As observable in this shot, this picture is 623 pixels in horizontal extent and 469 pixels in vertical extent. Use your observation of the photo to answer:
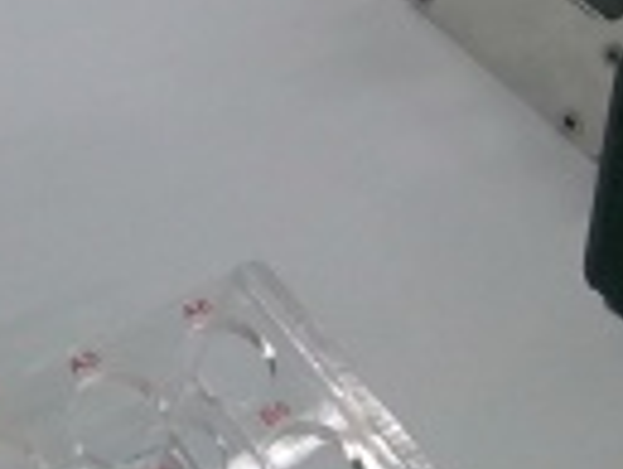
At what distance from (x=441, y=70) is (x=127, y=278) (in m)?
0.15

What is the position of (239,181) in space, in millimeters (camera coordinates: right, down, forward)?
(-22, -16, 318)

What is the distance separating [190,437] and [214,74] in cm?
18.4

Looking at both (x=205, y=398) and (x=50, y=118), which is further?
(x=50, y=118)

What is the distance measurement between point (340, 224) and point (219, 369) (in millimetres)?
133

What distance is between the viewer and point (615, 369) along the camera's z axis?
315mm

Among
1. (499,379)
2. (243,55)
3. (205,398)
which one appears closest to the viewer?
(205,398)

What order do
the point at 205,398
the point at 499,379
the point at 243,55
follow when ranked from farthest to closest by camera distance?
the point at 243,55 → the point at 499,379 → the point at 205,398

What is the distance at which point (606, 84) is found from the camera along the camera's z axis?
0.36 m

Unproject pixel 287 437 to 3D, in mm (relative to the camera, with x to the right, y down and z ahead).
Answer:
(-5, 34, 186)

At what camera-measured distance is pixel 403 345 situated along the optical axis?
298 millimetres

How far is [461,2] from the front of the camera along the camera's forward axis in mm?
383

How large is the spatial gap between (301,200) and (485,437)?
83mm

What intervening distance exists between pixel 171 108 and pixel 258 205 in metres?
0.04

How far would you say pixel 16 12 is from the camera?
0.33 m

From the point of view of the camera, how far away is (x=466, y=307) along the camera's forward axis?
313 mm

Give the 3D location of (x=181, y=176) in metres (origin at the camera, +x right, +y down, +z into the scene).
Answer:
(-0.039, -0.017, 0.311)

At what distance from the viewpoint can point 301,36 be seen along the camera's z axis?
0.37 metres

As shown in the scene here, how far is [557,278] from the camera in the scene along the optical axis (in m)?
0.33

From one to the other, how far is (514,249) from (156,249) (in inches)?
4.36

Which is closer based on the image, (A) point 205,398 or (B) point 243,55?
(A) point 205,398

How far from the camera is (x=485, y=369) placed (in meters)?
0.30
